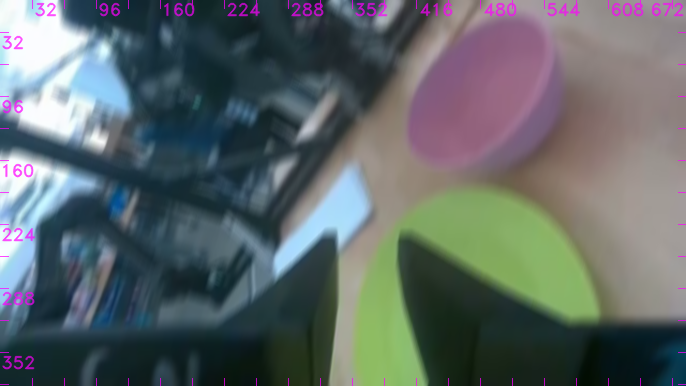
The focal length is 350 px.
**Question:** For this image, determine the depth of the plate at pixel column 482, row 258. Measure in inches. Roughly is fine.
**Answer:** 12 inches

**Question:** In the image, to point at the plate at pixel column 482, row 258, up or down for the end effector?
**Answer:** down

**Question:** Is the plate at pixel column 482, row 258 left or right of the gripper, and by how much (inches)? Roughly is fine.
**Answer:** right by 5 inches

